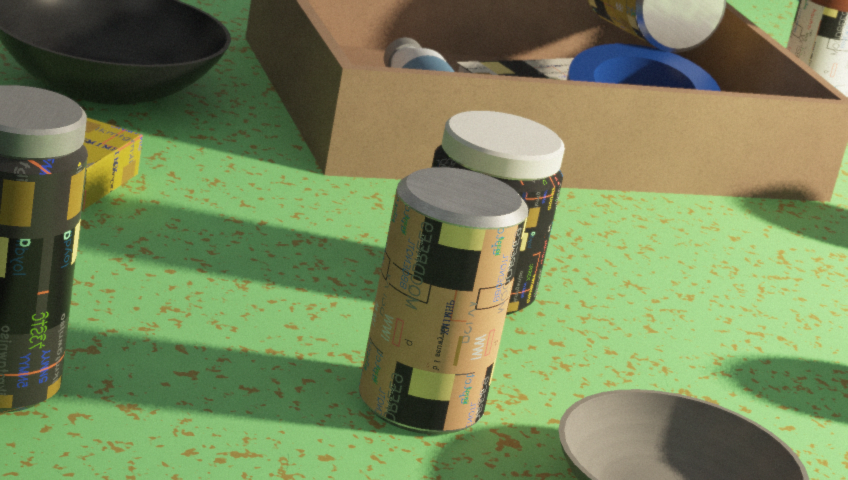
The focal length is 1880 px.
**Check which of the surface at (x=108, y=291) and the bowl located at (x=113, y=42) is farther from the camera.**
That's the bowl located at (x=113, y=42).

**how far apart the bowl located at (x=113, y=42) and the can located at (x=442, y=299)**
I'd say 52.9 centimeters.

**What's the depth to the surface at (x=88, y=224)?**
Looks like 110.2 centimeters.

